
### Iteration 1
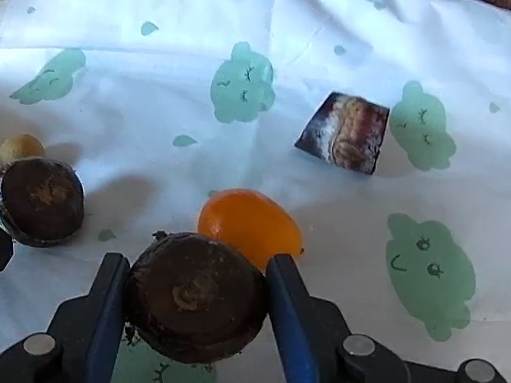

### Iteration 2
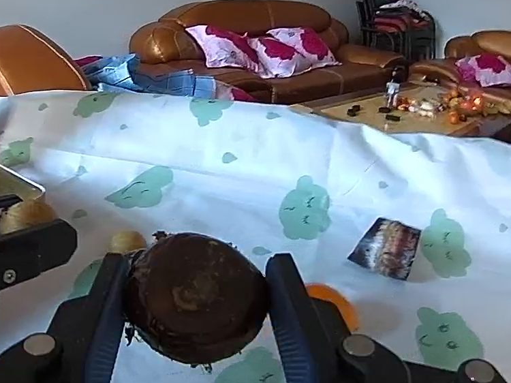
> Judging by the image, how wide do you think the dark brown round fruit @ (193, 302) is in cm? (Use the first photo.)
Roughly 3.7 cm
